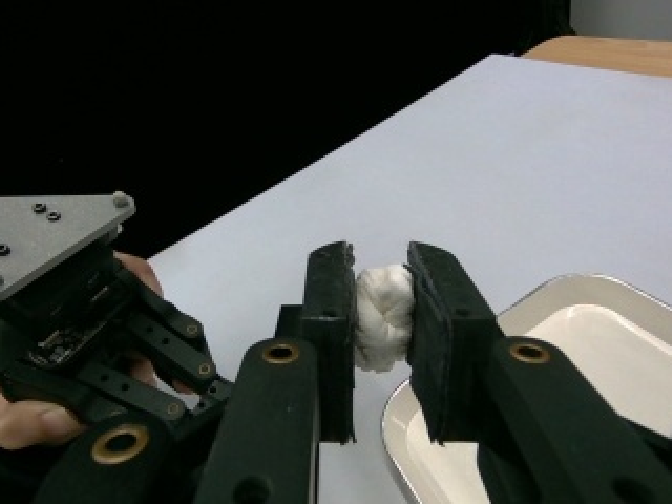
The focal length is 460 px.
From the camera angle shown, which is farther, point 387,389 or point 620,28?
point 620,28

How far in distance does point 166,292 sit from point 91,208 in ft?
0.899

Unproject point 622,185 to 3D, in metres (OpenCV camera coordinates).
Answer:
(0.198, -0.046, 0.312)

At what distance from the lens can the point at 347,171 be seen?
19.05 inches

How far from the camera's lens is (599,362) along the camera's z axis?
22.5 centimetres

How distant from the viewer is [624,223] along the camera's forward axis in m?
0.286

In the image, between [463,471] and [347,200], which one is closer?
[463,471]

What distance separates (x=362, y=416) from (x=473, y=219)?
0.173 metres

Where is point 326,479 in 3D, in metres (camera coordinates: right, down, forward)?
(-0.005, 0.119, 0.237)

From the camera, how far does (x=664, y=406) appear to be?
0.652 feet

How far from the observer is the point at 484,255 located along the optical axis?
314mm

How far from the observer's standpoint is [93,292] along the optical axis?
0.198 metres

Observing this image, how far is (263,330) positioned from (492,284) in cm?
16.7

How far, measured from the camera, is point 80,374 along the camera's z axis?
0.194 meters

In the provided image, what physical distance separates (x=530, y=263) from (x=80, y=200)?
0.254m

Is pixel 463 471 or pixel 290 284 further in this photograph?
pixel 290 284

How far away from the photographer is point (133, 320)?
0.703 feet
